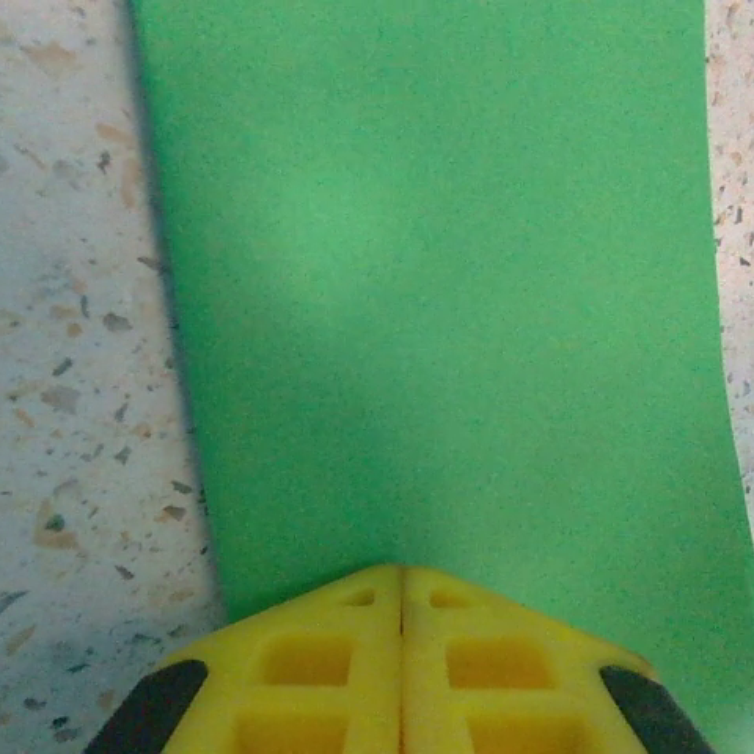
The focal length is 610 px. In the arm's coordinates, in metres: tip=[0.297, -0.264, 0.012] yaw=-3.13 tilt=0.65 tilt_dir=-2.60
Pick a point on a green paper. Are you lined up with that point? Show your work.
Green paper: at (435, 208)
Going straight down, the gripper lands at: (395, 596)
Gap right in the picture ≈ 0.006 m
Gap up in the picture ≈ 0.058 m
Picture right, in the arm's axes = (cos(yaw), sin(yaw)) = (cos(-3.13), sin(-3.13)) = (-1.000, -0.012)
Picture up, in the arm's axes = (-sin(yaw), cos(yaw)) = (0.012, -1.000)
Move = gap right × picture right + gap up × picture up = 0.006 × (-1.000, -0.012) + 0.058 × (0.012, -1.000) = (-0.005, -0.058) m
New position = tip + move = (0.297, -0.264) + (-0.005, -0.058) = (0.292, -0.322) m
Length of the move = √((-0.005)² + (-0.058)²) = 0.058 m
Lined up (within 0.02 m)? 0.058 ≥ 0.02, so no
